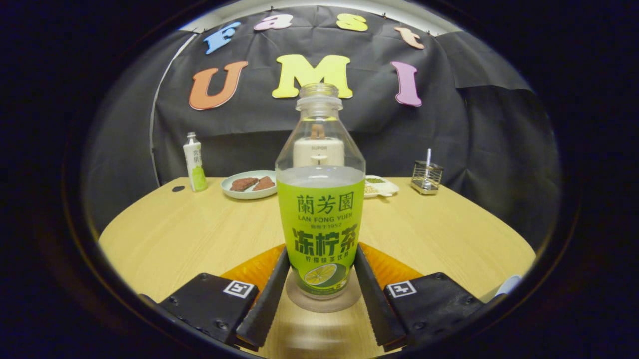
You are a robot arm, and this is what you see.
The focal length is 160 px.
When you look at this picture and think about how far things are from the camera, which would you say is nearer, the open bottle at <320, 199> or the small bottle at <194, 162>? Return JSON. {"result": "open bottle"}
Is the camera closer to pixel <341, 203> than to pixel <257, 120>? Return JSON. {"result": true}
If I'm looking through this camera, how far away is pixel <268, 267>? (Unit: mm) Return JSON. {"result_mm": 100}
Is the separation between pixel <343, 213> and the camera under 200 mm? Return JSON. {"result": true}
